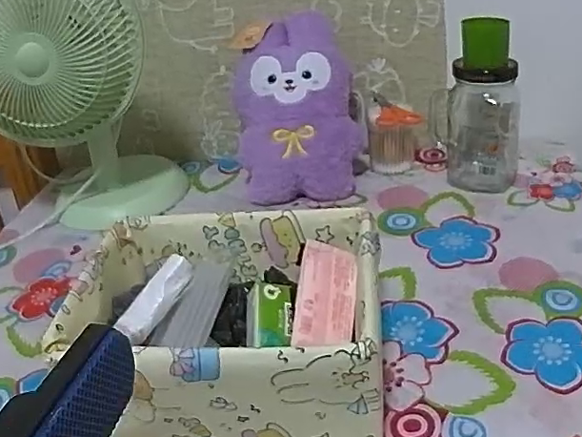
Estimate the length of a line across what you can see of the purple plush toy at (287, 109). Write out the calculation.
Physical size ≈ 12.7 cm
Opposite edges: (239, 116), (349, 102)
Apparent size = √((349 - 239)² + (116 - 102)²) = 111 px
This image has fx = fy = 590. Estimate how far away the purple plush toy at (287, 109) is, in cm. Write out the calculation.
Distance = focal length · physical size / apparent size = 590 · 12.7 / 111 = 67.5 cm
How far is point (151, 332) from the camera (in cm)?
35.4
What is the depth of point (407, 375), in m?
0.400
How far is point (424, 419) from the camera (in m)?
0.361
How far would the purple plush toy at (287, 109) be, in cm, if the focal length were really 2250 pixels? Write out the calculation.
Distance = focal length · physical size / apparent size = 2250 · 12.7 / 111 = 257.4 cm
